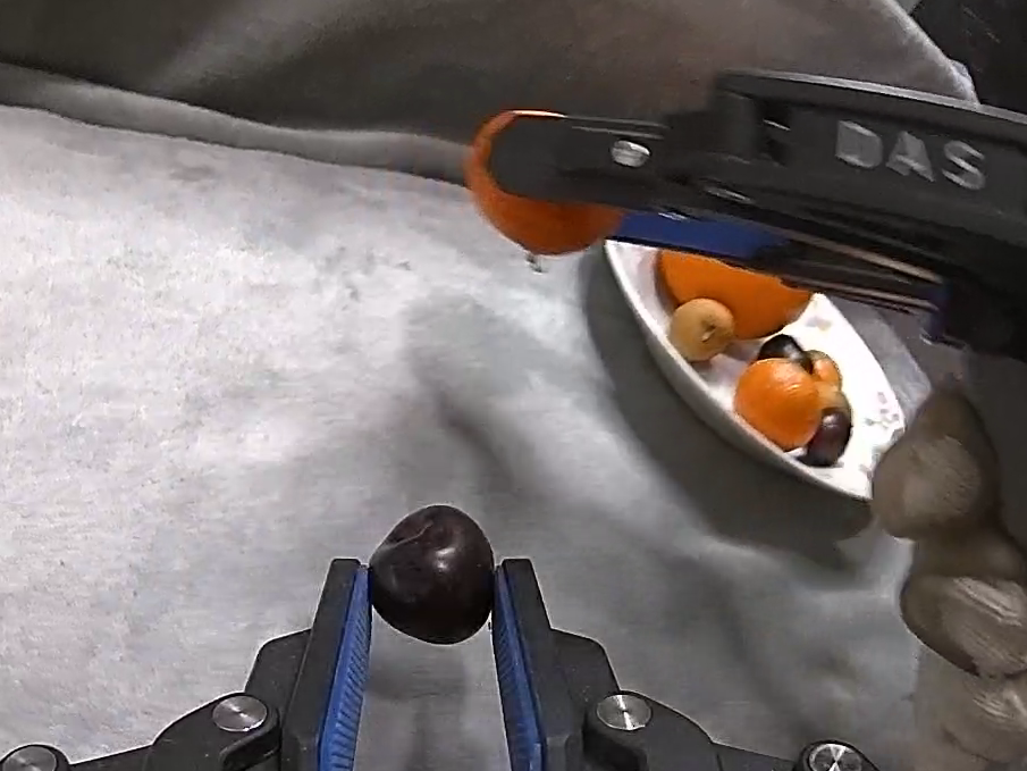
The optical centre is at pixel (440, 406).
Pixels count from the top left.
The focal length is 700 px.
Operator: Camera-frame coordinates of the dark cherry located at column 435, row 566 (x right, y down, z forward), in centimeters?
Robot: 0.1, 2.7, 11.4
